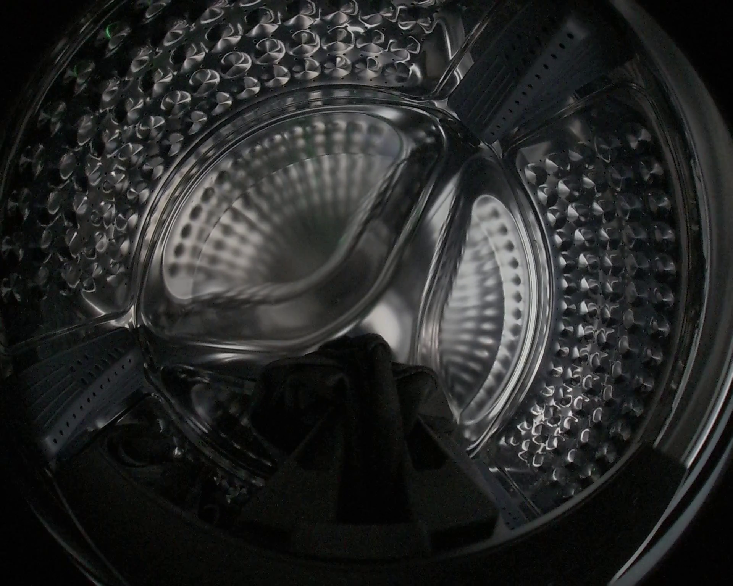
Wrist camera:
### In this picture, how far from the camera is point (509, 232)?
8.1 in.

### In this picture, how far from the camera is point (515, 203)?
7.7 in.

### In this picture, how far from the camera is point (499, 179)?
7.4 in.

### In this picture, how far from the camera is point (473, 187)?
7.3 in.

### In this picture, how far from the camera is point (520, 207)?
7.7 in.

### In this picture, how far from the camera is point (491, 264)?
8.3 in.

